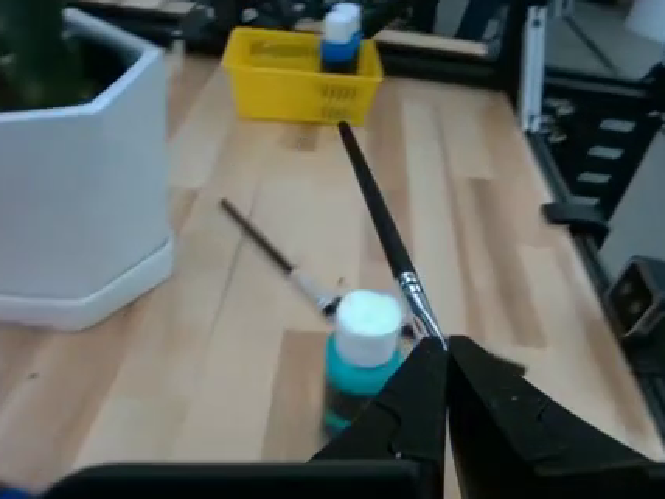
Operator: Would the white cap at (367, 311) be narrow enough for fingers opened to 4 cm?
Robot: yes
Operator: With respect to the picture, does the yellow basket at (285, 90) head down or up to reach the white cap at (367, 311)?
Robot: down
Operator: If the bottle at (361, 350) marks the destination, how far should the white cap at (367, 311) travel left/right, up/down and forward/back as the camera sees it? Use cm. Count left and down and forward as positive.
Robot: 0.2, 1.6, -0.3
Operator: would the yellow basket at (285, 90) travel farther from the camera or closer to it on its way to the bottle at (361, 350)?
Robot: closer
